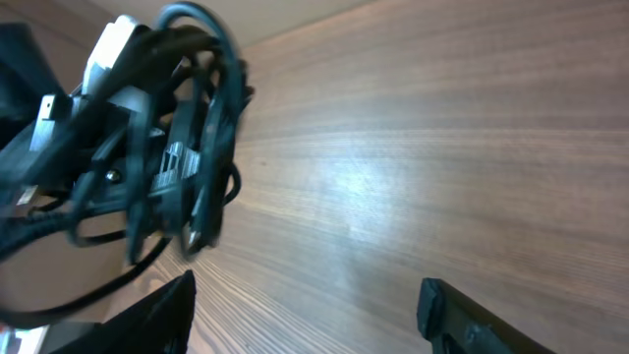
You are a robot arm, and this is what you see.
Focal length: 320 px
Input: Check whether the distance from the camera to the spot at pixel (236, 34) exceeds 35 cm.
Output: Yes.
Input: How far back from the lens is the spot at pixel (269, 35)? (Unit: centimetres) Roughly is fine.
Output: 72 cm from the camera.
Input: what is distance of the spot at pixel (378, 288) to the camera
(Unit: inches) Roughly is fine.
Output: The depth is 15 in.
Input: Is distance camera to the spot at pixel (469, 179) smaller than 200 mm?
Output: No.
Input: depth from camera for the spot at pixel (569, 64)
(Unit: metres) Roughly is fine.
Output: 0.31 m from the camera.
